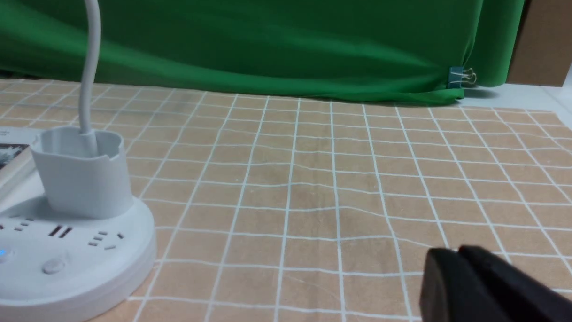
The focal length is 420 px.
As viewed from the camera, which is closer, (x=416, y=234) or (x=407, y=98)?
(x=416, y=234)

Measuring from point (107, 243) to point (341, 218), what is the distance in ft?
0.66

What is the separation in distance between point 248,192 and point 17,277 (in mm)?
204

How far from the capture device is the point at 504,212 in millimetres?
417

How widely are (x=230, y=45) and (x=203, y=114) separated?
118mm

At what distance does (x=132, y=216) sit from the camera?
34.5 cm

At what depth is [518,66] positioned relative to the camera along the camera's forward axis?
0.70 m

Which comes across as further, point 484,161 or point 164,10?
point 164,10

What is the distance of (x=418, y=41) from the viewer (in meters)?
0.60

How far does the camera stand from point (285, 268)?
34.3cm

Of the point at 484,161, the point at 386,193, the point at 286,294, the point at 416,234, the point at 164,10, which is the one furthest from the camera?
the point at 164,10

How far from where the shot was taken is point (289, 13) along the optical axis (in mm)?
592

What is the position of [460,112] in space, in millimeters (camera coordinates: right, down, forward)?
(253, -70, 613)

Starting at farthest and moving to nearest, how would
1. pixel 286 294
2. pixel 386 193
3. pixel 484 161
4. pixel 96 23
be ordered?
pixel 484 161
pixel 386 193
pixel 286 294
pixel 96 23

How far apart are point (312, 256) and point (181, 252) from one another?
10.8 centimetres

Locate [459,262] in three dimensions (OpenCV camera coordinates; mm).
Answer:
(37, 22, 91)

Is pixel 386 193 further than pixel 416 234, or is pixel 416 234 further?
pixel 386 193

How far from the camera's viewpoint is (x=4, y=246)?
31.1 cm

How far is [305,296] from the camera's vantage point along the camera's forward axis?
0.32 metres

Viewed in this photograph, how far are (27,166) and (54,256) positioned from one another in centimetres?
15.7

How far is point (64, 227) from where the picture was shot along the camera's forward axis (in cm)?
33.2

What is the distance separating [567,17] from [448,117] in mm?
265

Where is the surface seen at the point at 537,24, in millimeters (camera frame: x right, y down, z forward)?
(391, -213, 655)
